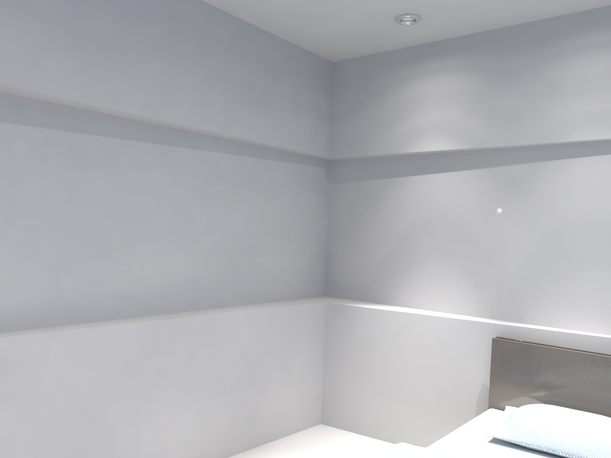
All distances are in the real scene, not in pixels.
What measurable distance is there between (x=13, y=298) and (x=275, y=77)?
83.7 inches

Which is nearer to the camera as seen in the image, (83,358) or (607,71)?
(83,358)

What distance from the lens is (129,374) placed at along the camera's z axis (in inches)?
109

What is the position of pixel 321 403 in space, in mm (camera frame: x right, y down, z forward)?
(121, 1290, 3912)

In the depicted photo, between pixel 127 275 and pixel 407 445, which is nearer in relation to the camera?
pixel 407 445

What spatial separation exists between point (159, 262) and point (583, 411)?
2473mm

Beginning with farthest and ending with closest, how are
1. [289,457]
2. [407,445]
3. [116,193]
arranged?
[289,457] > [116,193] > [407,445]

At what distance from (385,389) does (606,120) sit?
2.15 metres

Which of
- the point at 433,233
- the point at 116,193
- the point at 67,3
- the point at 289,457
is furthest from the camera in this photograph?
the point at 433,233

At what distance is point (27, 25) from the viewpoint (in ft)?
7.67

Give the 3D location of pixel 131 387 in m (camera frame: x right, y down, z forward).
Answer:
(-0.92, 0.84, 2.79)

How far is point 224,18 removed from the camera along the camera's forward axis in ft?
10.6

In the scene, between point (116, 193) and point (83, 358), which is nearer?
point (83, 358)

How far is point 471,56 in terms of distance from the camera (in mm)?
3452

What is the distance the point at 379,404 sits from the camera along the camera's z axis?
365 centimetres

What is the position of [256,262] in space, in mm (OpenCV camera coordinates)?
(-341, 234, 3670)

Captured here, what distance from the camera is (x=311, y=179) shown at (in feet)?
13.5

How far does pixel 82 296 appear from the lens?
2.72 meters

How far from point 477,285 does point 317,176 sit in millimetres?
1472

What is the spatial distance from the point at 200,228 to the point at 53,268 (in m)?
0.93

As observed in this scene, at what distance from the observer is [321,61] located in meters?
4.02

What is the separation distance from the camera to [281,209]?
386 cm

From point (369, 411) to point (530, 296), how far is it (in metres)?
1.34
